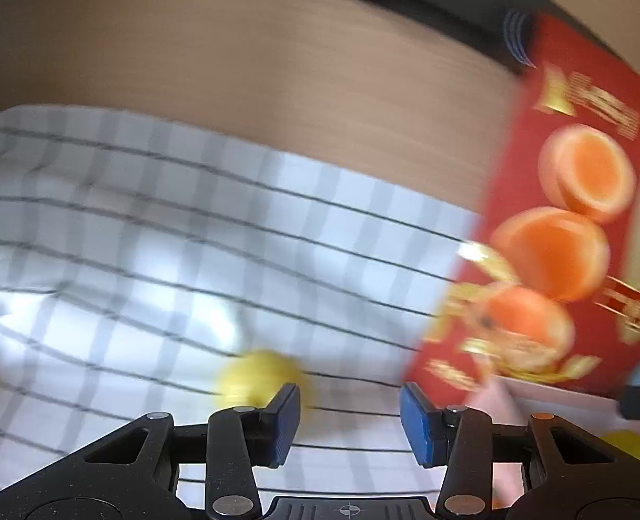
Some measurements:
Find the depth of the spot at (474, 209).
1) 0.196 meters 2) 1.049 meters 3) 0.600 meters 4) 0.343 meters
4
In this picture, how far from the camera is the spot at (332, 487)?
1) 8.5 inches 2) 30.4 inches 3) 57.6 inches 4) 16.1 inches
1
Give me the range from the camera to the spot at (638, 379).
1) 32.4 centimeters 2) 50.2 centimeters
1
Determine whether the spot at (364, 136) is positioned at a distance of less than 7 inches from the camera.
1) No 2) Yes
1
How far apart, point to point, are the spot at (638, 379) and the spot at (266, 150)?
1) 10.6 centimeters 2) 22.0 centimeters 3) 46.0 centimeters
3
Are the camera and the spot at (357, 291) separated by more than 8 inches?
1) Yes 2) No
1
